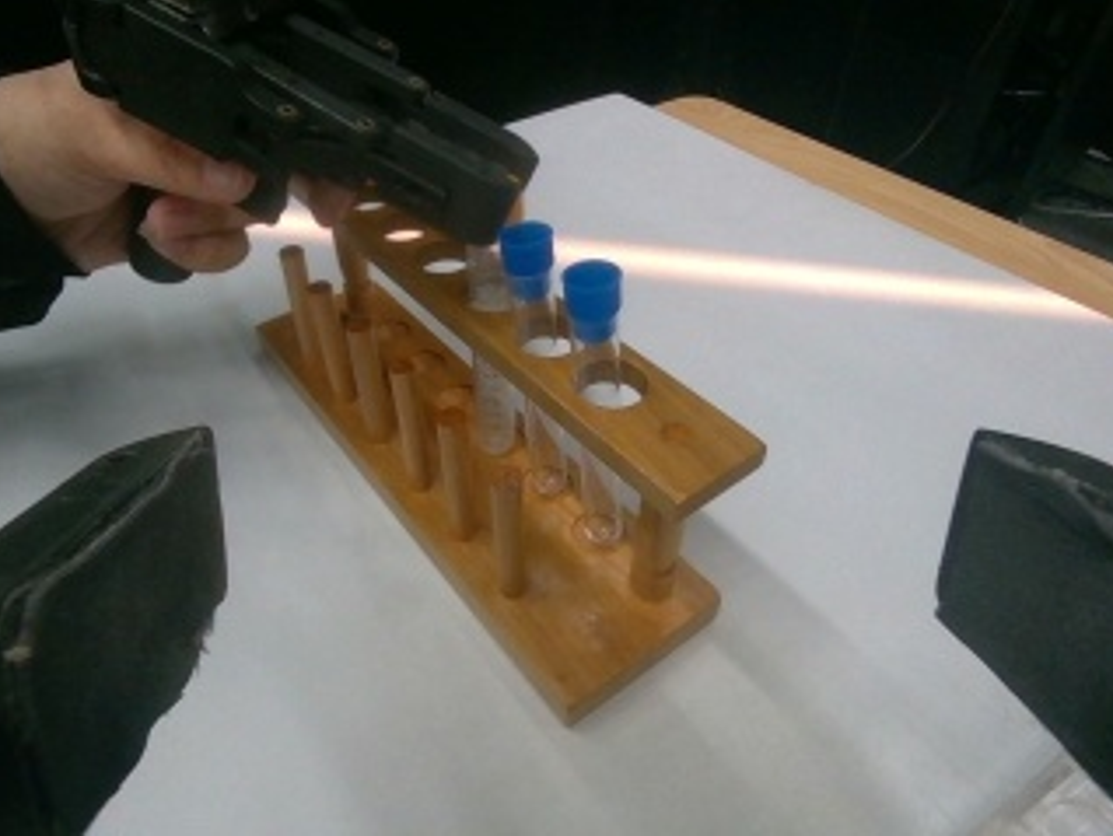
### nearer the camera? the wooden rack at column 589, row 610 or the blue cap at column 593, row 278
The blue cap

